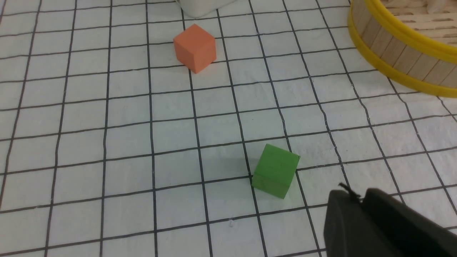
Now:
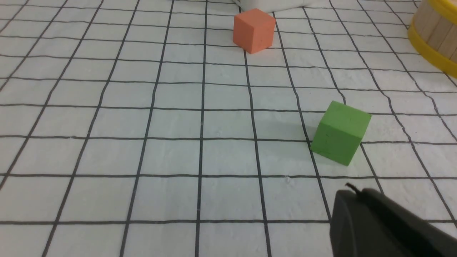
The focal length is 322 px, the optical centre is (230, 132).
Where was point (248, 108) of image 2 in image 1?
[195, 146]
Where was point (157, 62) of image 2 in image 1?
[104, 99]
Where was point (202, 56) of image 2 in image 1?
[148, 84]
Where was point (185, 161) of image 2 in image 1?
[141, 217]
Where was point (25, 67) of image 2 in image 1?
out of view
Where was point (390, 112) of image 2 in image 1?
[325, 129]
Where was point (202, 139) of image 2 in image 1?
[154, 190]
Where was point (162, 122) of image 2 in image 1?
[116, 175]
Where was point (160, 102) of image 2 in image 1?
[112, 151]
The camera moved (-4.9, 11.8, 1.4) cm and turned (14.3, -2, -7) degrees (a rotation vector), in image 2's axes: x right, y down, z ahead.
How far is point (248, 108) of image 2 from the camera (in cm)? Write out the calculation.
Match in image 1: (195, 146)
Lens distortion: small
Without the rotation = (195, 146) rotated by (-14.3, 2, 7) degrees = (199, 225)
Shift in y = 225 - 108 = 117 px
Pixels from centre = 225 - 132 = 93 px
Depth = (focal length * move down - pixels from centre * move ahead) / shift = (322 * 11.8 - 93 * 1.4) / 117 = (3799.6 - 130.2) / 117 = 3669.4 / 117 = 31.4 cm
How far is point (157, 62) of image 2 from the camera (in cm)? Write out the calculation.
Match in image 1: (104, 99)
Lens distortion: small
Without the rotation = (104, 99) rotated by (-14.3, 2, 7) degrees = (117, 165)
Shift in y = 165 - 62 = 103 px
Pixels from centre = 165 - 132 = 33 px
Depth = (focal length * move down - pixels from centre * move ahead) / shift = (322 * 11.8 - 33 * 1.4) / 103 = (3799.6 - 46.2) / 103 = 3753.4 / 103 = 36.4 cm
